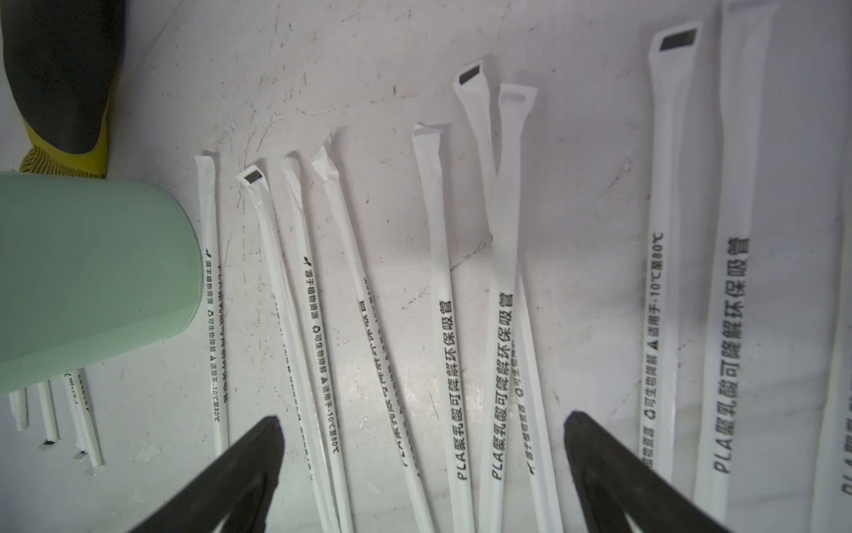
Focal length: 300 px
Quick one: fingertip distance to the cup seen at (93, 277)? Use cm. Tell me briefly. Looks like 17.8cm.
